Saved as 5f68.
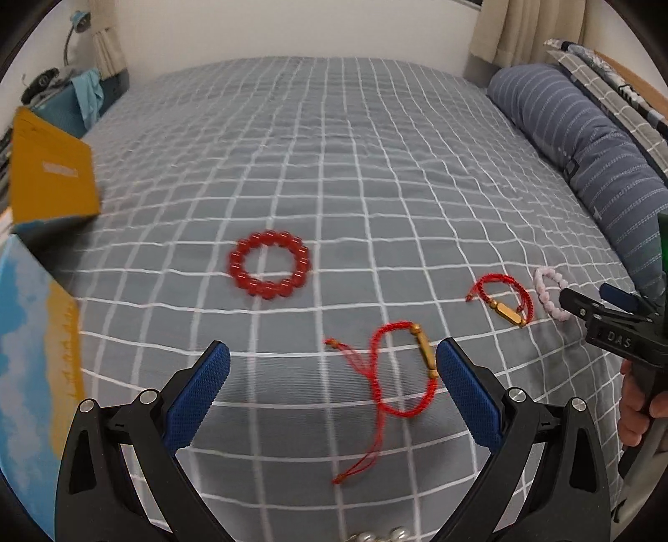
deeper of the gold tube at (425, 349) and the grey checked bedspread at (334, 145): The grey checked bedspread.
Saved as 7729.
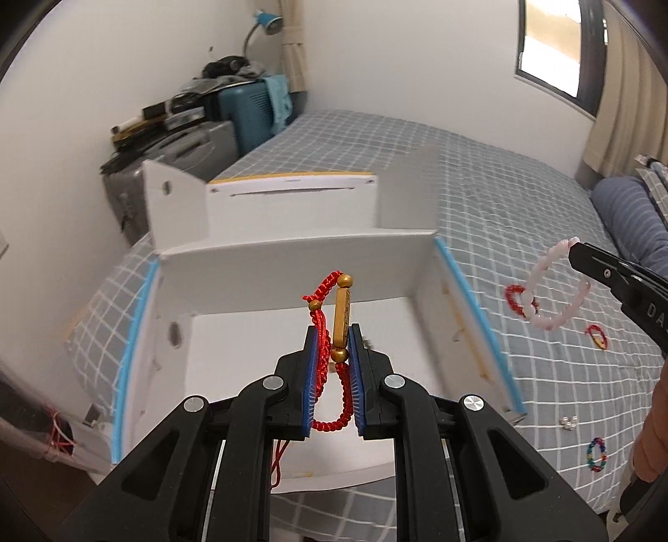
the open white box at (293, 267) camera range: 294 mm.
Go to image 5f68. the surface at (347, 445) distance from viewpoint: 137 mm.
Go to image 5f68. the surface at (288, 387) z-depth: 158 mm.
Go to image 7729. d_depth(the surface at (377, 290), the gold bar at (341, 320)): 232 mm.
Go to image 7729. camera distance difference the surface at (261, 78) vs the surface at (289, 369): 705 mm.
